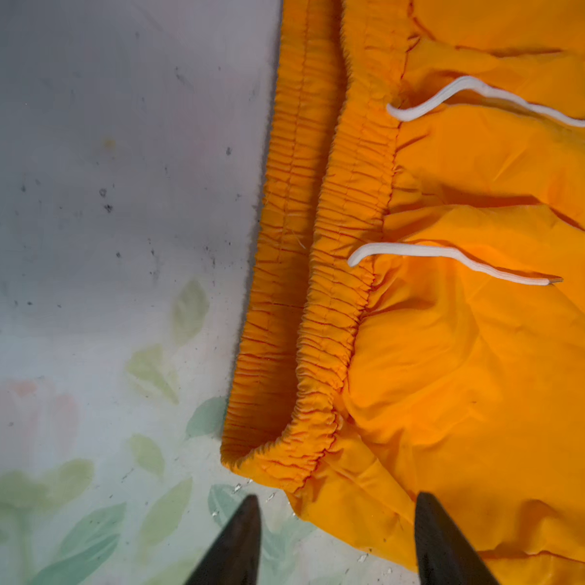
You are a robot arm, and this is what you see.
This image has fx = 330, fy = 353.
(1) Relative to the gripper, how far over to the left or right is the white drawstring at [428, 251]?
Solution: Right by 0.052 m
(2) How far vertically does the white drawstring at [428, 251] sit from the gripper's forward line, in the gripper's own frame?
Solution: Up by 0.037 m
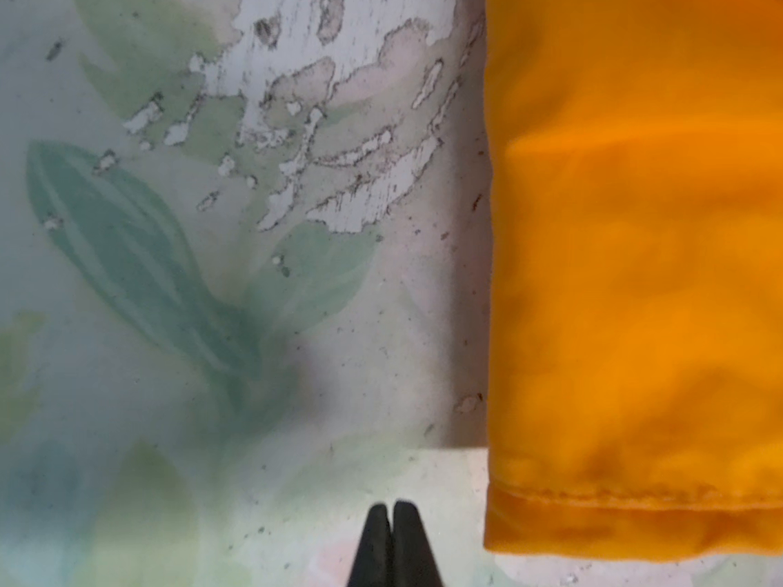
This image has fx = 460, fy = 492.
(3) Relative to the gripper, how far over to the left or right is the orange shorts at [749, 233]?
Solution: Right by 0.080 m
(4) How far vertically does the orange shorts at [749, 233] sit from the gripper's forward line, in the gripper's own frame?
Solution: Up by 0.045 m
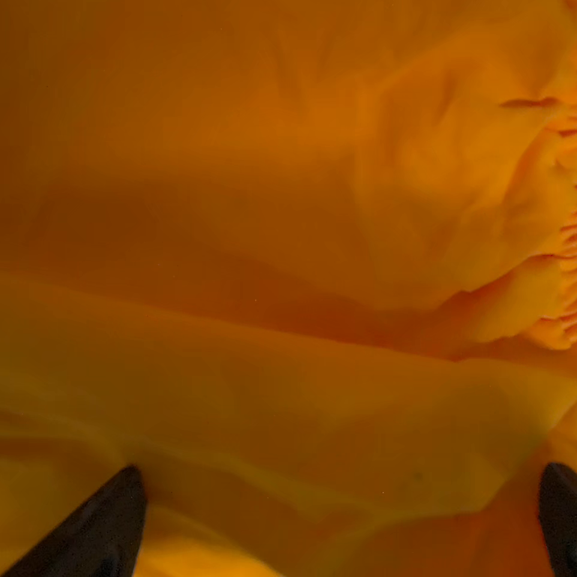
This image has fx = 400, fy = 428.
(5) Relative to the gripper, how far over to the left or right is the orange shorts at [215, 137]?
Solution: Left by 0.028 m
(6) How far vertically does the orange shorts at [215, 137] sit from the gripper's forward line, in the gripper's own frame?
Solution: Up by 0.067 m
